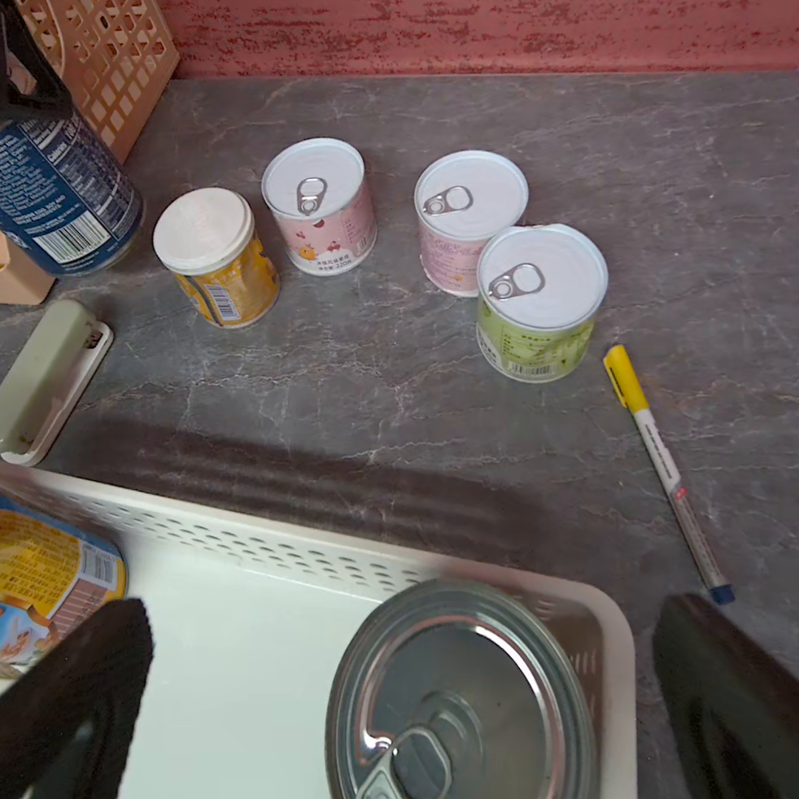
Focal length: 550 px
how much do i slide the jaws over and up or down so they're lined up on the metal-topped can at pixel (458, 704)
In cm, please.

right by 2.1 cm, down by 9.9 cm

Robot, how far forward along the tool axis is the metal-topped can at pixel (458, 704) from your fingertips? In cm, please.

approx. 4.7 cm

